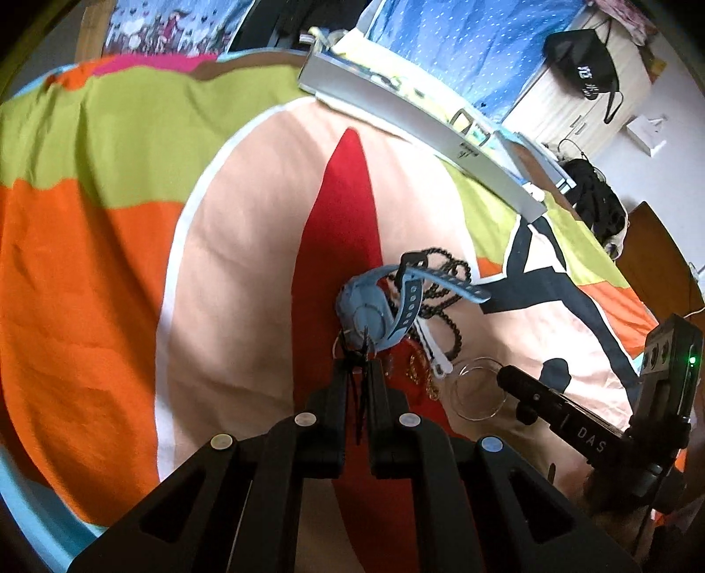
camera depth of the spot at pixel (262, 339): 148 millimeters
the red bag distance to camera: not found
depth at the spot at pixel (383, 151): 222 millimeters
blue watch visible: yes
